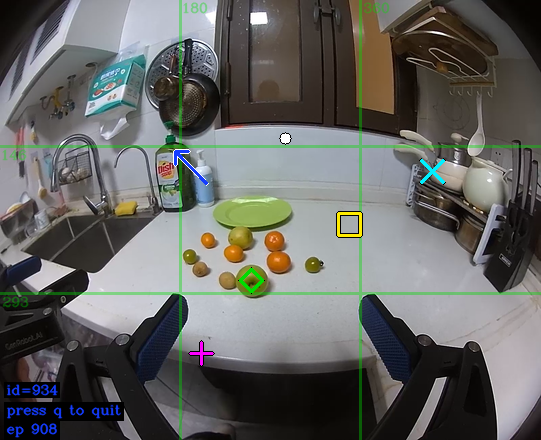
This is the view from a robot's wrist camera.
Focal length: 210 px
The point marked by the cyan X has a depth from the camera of 20.7 in.
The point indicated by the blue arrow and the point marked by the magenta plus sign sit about 21.8 in from each other.
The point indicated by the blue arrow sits 21.5 in from the camera.
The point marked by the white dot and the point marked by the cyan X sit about 20.2 in from each other.
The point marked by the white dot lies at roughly 25.0 in from the camera.
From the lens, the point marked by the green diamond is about 11.9 in away.
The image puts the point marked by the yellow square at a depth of 21.6 in.
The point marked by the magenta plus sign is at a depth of 8.9 in.
